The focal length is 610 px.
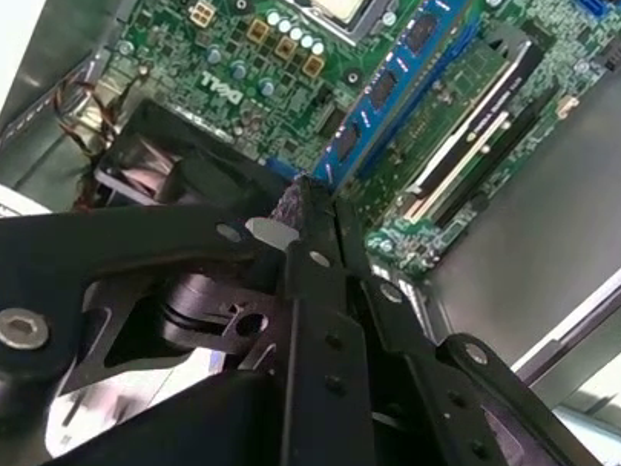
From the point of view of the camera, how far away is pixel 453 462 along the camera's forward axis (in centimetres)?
8.0

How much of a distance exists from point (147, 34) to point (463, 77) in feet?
0.571

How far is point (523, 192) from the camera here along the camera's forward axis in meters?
0.369

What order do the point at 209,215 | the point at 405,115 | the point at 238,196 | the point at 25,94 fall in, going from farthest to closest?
the point at 405,115, the point at 238,196, the point at 25,94, the point at 209,215

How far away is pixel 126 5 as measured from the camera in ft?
1.095

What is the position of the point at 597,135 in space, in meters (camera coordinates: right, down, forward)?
(0.153, -0.052, 0.336)

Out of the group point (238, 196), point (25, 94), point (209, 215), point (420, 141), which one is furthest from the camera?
point (420, 141)

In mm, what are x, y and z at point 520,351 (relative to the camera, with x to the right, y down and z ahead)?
(94, 54, 276)

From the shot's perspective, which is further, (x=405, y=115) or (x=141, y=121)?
(x=405, y=115)

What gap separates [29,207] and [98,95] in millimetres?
117

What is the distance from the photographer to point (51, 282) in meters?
0.079

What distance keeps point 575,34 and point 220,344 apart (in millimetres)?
316

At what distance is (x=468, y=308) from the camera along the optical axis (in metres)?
0.354

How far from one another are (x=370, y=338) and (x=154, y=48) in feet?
0.926

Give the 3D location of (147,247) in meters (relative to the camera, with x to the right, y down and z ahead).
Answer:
(-0.026, 0.002, 0.096)

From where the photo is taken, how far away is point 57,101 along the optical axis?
281 millimetres

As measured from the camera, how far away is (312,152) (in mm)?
379

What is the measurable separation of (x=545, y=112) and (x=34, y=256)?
34.6cm

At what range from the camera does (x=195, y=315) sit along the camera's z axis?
107 mm

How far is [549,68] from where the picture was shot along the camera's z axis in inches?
14.04

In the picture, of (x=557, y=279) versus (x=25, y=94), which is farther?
(x=557, y=279)

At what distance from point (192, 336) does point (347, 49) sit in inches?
10.76

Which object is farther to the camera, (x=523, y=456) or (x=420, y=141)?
(x=420, y=141)
